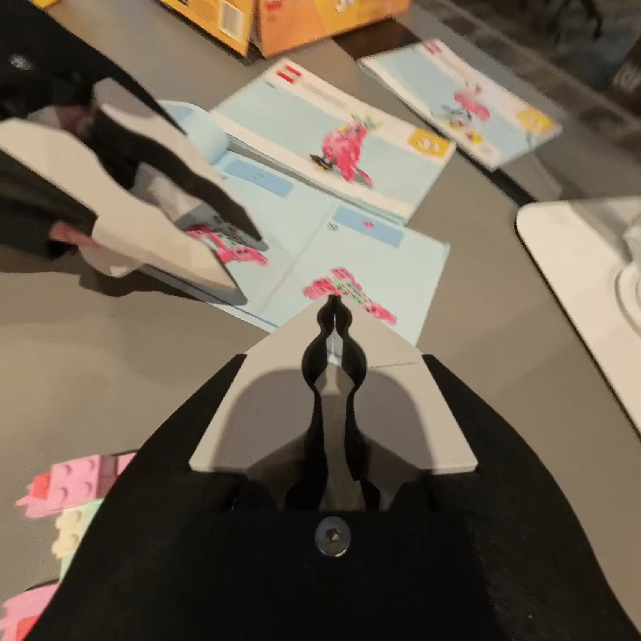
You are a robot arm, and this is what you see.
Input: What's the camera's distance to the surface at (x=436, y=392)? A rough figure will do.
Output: 3 inches.
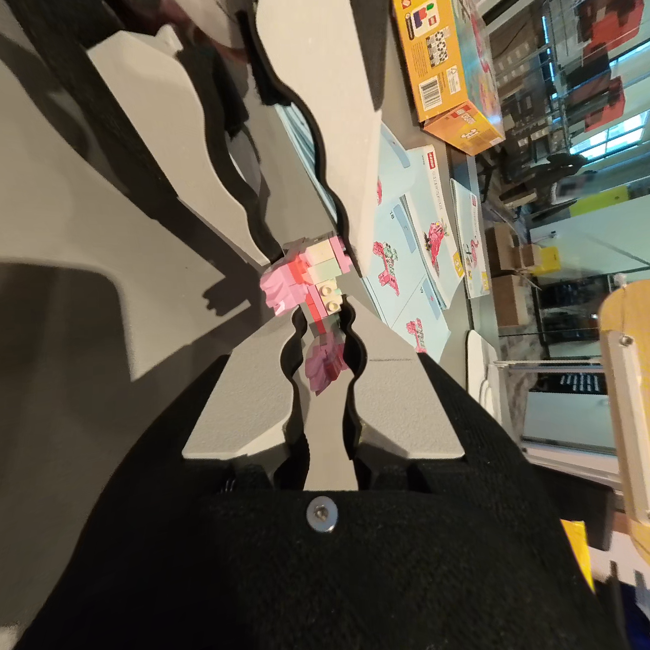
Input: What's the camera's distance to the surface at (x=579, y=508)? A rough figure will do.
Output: 81 inches.
